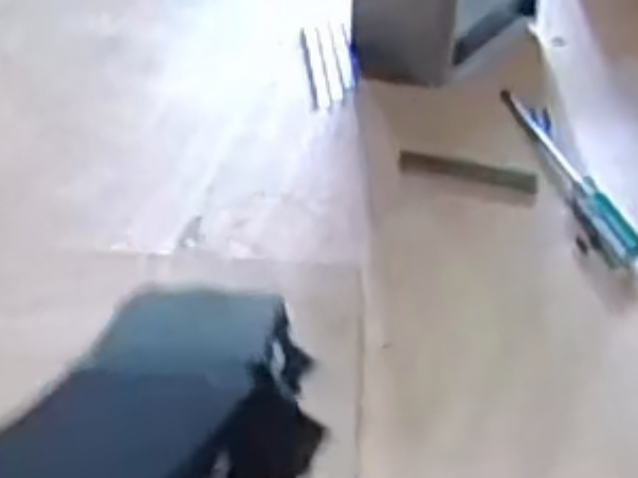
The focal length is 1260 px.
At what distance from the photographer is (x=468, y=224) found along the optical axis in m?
0.982

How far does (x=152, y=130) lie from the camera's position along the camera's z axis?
1.042 m

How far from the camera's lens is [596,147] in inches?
40.85

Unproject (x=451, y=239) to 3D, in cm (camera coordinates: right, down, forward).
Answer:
(10.3, 0.0, 96.9)

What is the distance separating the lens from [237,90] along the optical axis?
1083 mm

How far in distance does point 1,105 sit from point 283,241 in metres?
0.291

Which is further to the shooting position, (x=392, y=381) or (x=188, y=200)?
(x=188, y=200)

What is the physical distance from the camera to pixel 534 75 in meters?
1.108

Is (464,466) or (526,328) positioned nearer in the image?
(464,466)

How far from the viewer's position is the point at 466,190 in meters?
1.009

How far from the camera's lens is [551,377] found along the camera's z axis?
2.861 feet

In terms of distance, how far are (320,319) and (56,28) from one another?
43.1cm

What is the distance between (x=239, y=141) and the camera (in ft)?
3.400

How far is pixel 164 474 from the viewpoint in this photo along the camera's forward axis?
0.597ft

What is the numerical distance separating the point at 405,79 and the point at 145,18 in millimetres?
255

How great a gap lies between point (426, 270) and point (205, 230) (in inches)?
6.80

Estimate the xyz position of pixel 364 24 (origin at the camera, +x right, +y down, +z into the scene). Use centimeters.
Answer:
(4.0, -18.7, 109.0)

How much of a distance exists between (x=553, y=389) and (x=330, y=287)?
175 millimetres

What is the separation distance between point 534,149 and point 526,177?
33 mm

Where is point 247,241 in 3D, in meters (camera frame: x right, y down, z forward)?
(-0.054, 0.001, 0.955)
